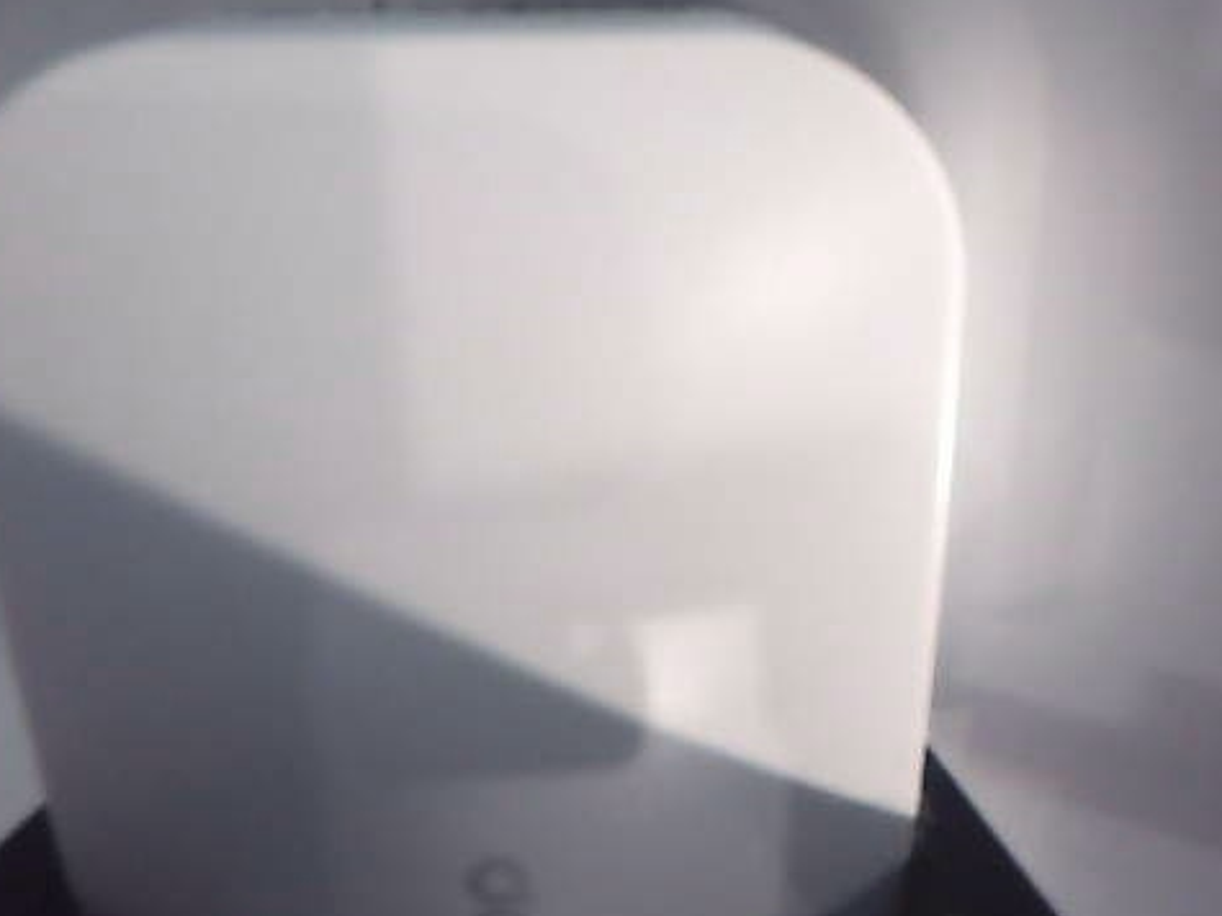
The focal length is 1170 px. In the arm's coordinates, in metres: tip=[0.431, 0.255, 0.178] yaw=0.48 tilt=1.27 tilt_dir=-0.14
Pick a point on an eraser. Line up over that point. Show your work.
Eraser: at (443, 472)
Going straight down, the gripper lands at: (528, 768)
Gap right in the picture: about 0.015 m, ignoring height (the point only appears left of the landing spot because of the viewpoint)
Gap up in the picture: about 0.024 m
Picture right, in the arm's axes = (cos(yaw), sin(yaw)) = (cos(0.48), sin(0.48)) = (0.887, 0.462)
Picture up, in the arm's axes = (-sin(yaw), cos(yaw)) = (-0.462, 0.887)
Move = gap right * picture right + gap up * picture up = 0.015 * (0.887, 0.462) + 0.024 * (-0.462, 0.887) = (0.002, 0.028) m
New position = tip + move = (0.431, 0.255) + (0.002, 0.028) = (0.433, 0.283) m
Distance to move = sqrt(0.002^2 + 0.028^2) = 0.028 m
Lined up to begin with (within 0.02 m)? 0.028 >= 0.02, so no
